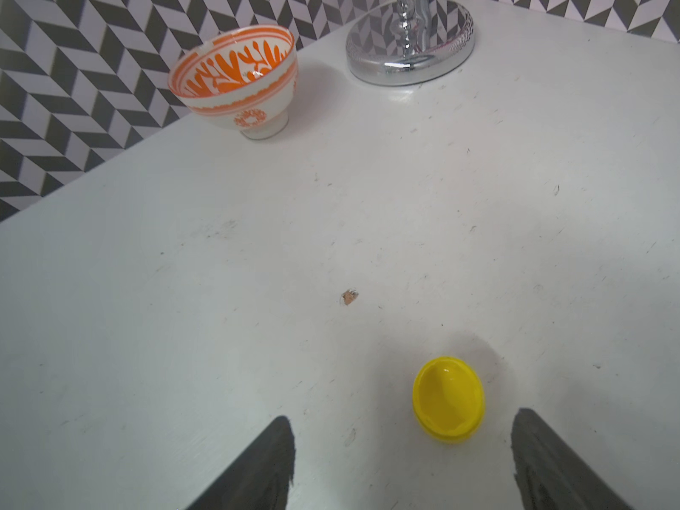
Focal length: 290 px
Tell me how far into the scene the point at x=79, y=300 sits, measured from the camera. (Unit: centimetres) Tell me briefly.
That's 25.3cm.
Check which of the point at x=574, y=202 and the point at x=360, y=182 is farther from the camera. Tell me briefly.
The point at x=360, y=182 is the farther one.
depth from camera for the point at x=527, y=448
(Unit: centimetres) Tell me briefly.
7.2cm.
How far does the camera sit from the point at x=636, y=174 (centimetres)? Tell me briefly.
I'd say 18.3cm.
I'd like the distance from the camera to the point at x=430, y=146. (Unit: centimetres) Tell me briefly.
Close to 25.2cm.
What's the depth to the point at x=355, y=357 (centimetres)? Tell me briefly.
16.6cm or so.
